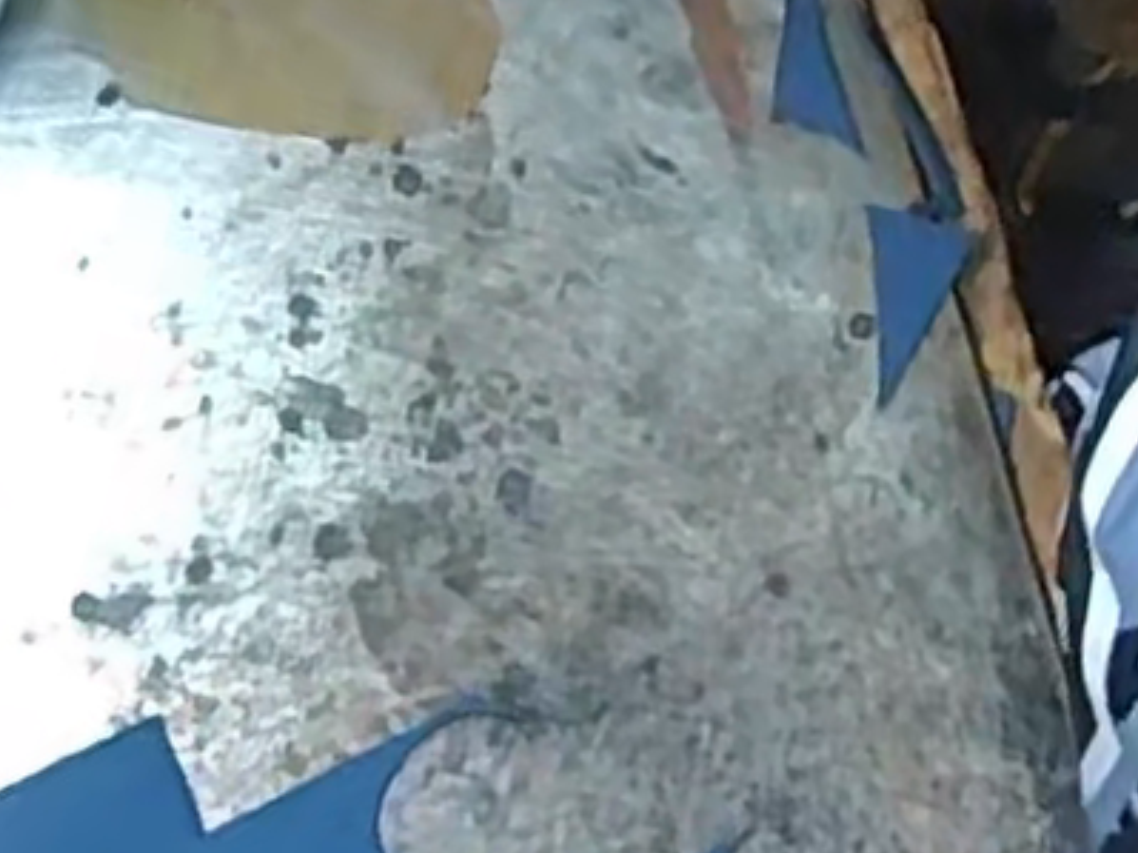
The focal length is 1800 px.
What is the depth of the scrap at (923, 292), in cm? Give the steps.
Endpoints: (879, 206), (889, 402)
True span ≈ 5.6 cm
Apparent span = √((889 - 879)² + (402 - 206)²) = 196 px
Depth = focal length · true span / apparent span = 1800 · 5.6 / 196 = 51.4 cm
